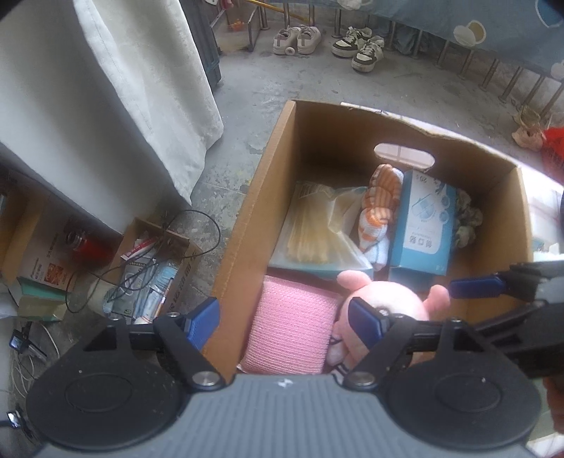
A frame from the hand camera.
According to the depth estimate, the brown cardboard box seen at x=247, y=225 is 211 mm from the camera.
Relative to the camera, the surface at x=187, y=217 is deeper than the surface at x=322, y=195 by 481 mm.
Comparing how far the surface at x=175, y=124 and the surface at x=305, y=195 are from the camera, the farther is the surface at x=175, y=124.
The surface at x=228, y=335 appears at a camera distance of 214 mm.
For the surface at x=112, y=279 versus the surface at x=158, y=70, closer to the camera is the surface at x=158, y=70.
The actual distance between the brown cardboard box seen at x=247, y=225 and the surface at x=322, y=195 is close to 116 mm.
